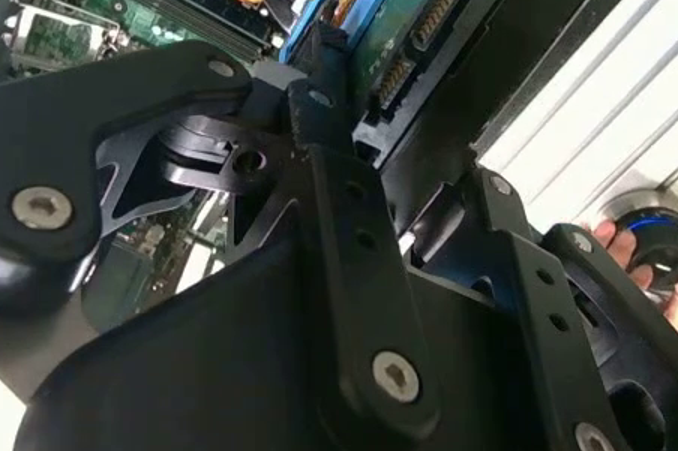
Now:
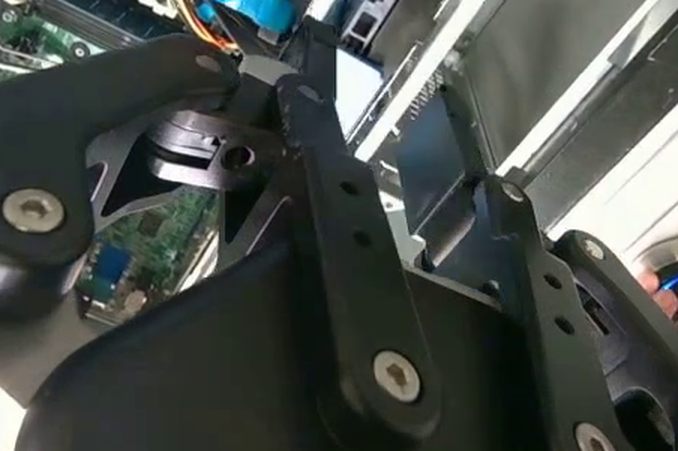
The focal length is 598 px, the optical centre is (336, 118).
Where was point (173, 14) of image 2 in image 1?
out of view
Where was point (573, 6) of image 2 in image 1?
out of view
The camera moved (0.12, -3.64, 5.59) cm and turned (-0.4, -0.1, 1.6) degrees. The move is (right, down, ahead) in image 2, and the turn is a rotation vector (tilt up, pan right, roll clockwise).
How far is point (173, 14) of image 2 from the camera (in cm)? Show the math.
In image 1: out of view, so can't triangulate
Depth by eye ≈ 31.2 cm
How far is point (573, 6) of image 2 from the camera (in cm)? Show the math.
In image 1: out of view, so can't triangulate
Depth by eye ≈ 24.8 cm
